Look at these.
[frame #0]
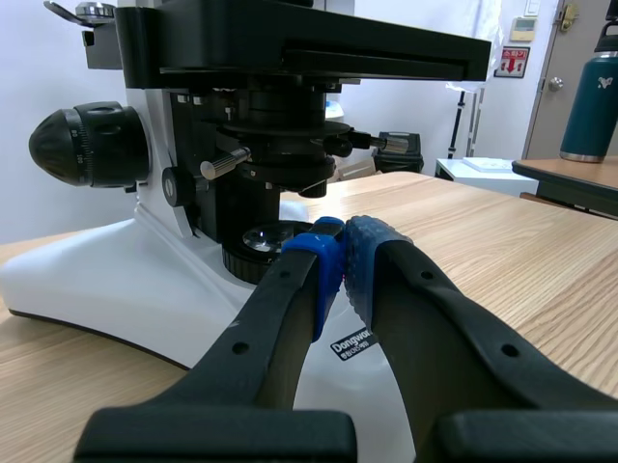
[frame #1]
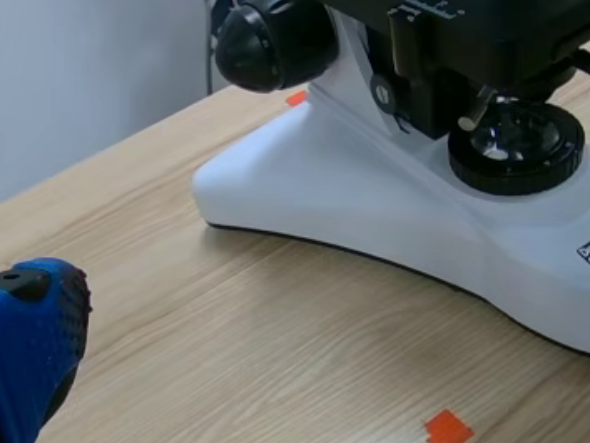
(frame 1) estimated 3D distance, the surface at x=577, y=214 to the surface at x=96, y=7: 131cm
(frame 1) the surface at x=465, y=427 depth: 31cm
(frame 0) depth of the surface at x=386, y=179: 71cm
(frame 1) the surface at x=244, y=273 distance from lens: 42cm
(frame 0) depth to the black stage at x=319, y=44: 11cm
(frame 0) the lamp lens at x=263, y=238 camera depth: 20cm
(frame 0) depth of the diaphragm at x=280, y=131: 16cm
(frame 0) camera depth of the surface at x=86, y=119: 22cm
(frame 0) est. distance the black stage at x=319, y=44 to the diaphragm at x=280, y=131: 5cm
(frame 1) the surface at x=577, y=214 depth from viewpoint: 31cm
